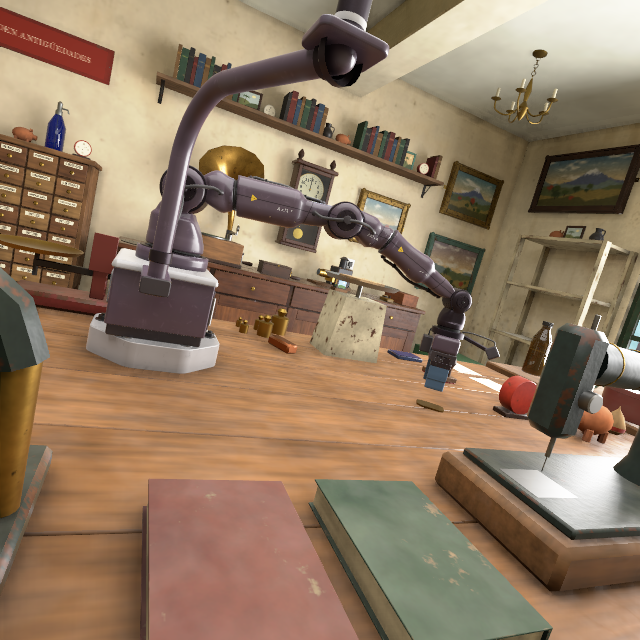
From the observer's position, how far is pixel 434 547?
398 millimetres

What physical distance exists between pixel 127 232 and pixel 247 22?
5.283 ft

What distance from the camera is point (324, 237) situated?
133.48 inches

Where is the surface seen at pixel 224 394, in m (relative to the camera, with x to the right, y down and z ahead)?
(-0.159, 0.124, 0.712)

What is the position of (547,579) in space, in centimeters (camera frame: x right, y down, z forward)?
(22.5, 25.7, 42.2)

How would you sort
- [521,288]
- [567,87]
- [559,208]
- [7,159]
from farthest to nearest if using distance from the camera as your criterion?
[521,288]
[559,208]
[567,87]
[7,159]

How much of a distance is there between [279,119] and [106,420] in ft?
9.05

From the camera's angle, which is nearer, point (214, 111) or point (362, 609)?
point (362, 609)

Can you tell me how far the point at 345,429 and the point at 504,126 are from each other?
3842 millimetres

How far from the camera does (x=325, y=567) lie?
37.9 cm

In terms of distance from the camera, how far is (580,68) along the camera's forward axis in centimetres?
254.9

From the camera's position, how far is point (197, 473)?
1.540 feet

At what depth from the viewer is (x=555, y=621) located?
38.6cm

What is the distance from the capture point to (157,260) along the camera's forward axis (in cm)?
59.1

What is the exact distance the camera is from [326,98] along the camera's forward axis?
10.300ft

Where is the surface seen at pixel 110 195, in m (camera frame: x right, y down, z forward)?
(-1.368, -0.813, 2.785)

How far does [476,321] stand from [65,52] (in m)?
3.74

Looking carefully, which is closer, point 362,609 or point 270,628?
point 270,628

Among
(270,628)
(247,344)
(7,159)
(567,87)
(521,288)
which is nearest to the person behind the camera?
(270,628)

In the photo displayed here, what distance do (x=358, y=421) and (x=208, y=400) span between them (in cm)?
26.0

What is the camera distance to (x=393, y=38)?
2.38 metres

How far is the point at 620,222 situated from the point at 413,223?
147.5cm
